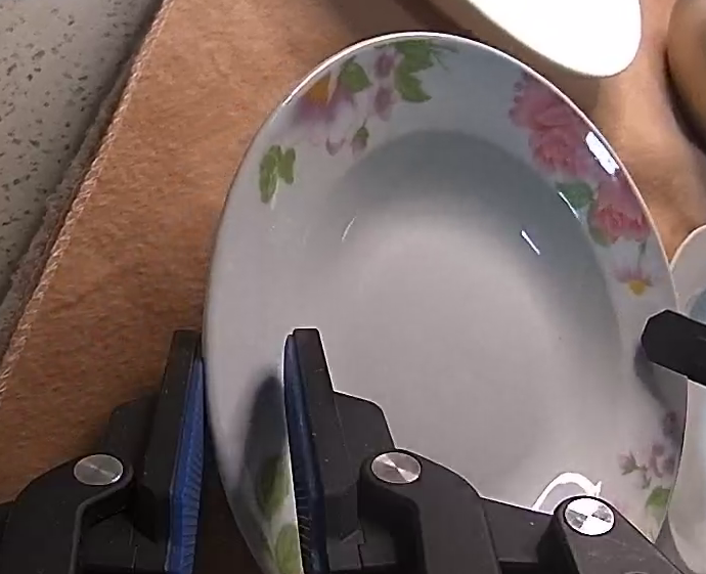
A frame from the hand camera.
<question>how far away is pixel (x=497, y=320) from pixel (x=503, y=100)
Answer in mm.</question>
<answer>67</answer>
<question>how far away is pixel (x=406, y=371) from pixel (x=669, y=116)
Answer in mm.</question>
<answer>262</answer>
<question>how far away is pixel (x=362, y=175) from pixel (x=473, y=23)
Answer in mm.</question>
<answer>91</answer>
